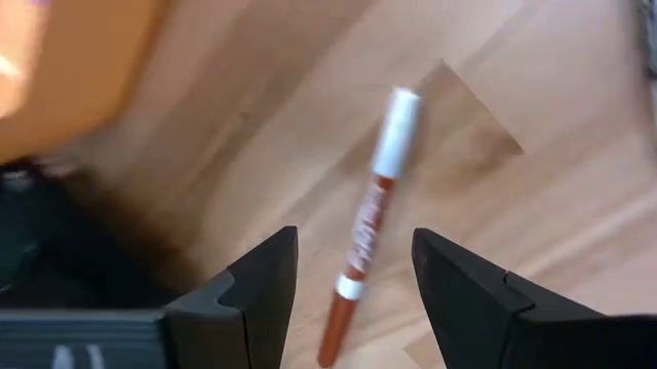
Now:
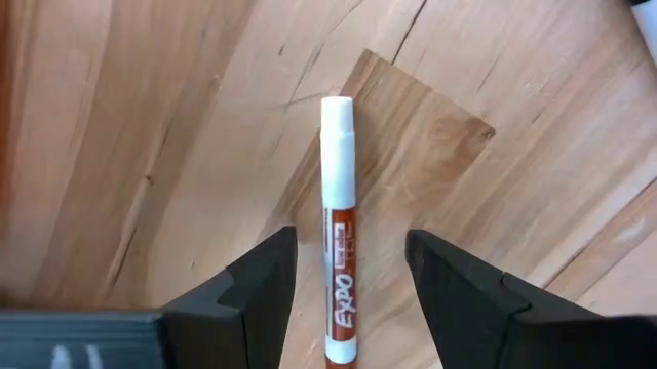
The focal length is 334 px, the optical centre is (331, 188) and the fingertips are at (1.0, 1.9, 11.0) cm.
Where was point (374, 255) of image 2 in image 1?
[399, 223]
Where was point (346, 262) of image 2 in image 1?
[375, 219]
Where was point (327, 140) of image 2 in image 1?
[390, 125]
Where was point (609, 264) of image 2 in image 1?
[582, 276]
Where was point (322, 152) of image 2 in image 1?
[384, 131]
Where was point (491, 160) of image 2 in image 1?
[512, 173]
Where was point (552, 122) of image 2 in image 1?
[570, 158]
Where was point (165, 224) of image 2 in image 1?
[245, 153]
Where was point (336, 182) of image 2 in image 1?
[386, 158]
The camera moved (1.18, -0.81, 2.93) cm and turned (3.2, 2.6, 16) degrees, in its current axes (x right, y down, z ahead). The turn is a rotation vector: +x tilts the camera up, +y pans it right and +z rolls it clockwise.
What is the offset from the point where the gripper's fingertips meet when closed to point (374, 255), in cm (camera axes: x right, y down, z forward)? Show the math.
Match in image 1: (399, 223)
Lens distortion: small
Corrected for the turn = (399, 223) rotated by (-3.2, -2.6, -16) degrees = (393, 223)
Shift in y = 223 − 255 = -32 px
Pixels from centre = 223 − 188 = 35 px
Depth = (focal length × move down − pixels from centre × move ahead) / shift = (334 × (-0.81) − 35 × 2.93) / (-32) = (-270.54 − 102.55) / (-32) = -373.09 / (-32) = 11.7 cm
Right of the camera = (x − centre x) × depth / focal length = (374 − 331) × 11.7 / 334 = 1.5 cm
Down from the camera = (y − centre y) × depth / focal length = (255 − 188) × 11.7 / 334 = 2.3 cm
Offset = (right, down, depth) − fingertips = (1.5, 2.3, 11.7) − (1.0, 1.9, 11.0) = (0.5, 0.4, 0.7) cm
Between the fingers? maybe
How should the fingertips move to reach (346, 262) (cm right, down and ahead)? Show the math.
Match in image 1: (375, 219)
Lens distortion: small
Corrected for the turn = (375, 219) rotated by (-3.2, -2.6, -16) degrees = (369, 226)
Shift in y = 226 − 262 = -36 px
Pixels from centre = 226 − 188 = 38 px
Depth = (focal length × move down − pixels from centre × move ahead) / shift = (334 × (-0.81) − 38 × 2.93) / (-36) = (-270.54 − 111.34) / (-36) = -381.88 / (-36) = 10.6 cm
Right of the camera = (x − centre x) × depth / focal length = (346 − 331) × 10.6 / 334 = 0.5 cm
Down from the camera = (y − centre y) × depth / focal length = (262 − 188) × 10.6 / 334 = 2.3 cm
Offset = (right, down, depth) − fingertips = (0.5, 2.3, 10.6) − (1.0, 1.9, 11.0) = (-0.5, 0.4, -0.4) cm
Between the fingers? yes
